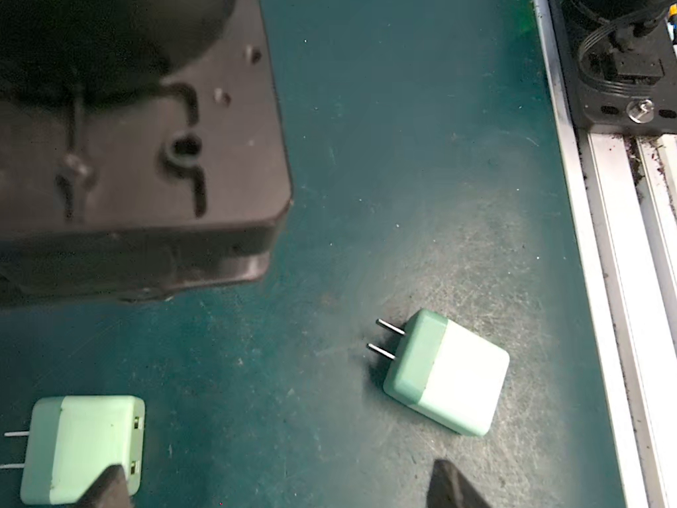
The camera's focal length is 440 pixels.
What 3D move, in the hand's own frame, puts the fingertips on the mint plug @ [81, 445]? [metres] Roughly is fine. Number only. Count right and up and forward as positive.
(-0.08, -0.08, 0.07)
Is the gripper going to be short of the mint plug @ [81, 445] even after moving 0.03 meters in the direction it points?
Yep.
